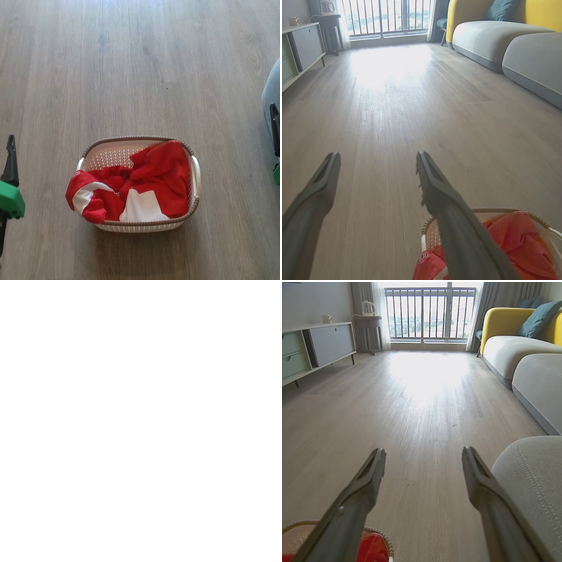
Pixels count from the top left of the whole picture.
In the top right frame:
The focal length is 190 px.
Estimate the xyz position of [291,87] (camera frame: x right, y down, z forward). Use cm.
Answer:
(-128.7, -51.7, 167.4)

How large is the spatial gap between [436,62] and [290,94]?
5.306 ft

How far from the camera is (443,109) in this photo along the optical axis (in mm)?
1307

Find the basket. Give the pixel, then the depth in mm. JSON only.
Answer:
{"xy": [560, 237], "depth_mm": 454}

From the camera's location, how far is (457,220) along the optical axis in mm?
75

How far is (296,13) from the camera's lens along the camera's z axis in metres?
2.177

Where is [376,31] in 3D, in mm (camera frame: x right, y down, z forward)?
(-837, -2035, 3399)

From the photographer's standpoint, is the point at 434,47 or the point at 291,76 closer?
the point at 291,76

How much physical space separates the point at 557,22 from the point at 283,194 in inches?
96.69

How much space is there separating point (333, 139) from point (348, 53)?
2.463 metres

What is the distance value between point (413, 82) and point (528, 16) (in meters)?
1.508

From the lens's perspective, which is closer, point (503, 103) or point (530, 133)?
point (530, 133)

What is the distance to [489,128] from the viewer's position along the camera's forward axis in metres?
1.130

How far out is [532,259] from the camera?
1.529 ft

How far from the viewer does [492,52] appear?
1.839 m

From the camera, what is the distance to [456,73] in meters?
1.917

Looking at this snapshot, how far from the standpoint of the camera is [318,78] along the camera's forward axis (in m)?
1.888

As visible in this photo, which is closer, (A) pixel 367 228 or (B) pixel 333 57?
(A) pixel 367 228
